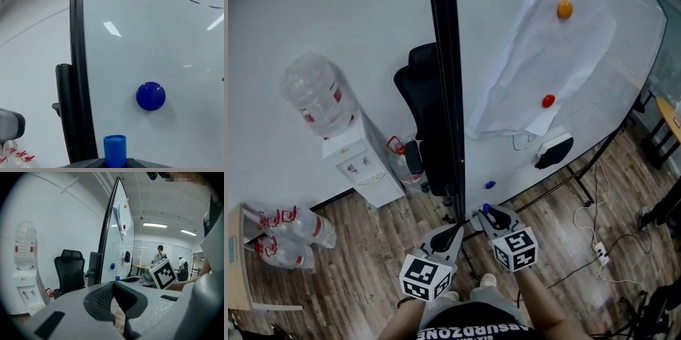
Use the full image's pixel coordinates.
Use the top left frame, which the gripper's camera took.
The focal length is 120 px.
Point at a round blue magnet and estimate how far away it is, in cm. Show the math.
Pixel: (151, 97)
Edge pixels: (135, 96), (165, 96)
Apparent span = 165 - 135 = 30 px
Physical span ≈ 3.0 cm
Distance from the camera = focal length × physical span / apparent span = 120 × 3.0 / 30 = 12.0 cm
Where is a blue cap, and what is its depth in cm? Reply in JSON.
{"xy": [115, 154], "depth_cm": 9.8}
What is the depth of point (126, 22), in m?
0.123
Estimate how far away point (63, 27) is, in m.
1.179
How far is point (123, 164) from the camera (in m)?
0.098
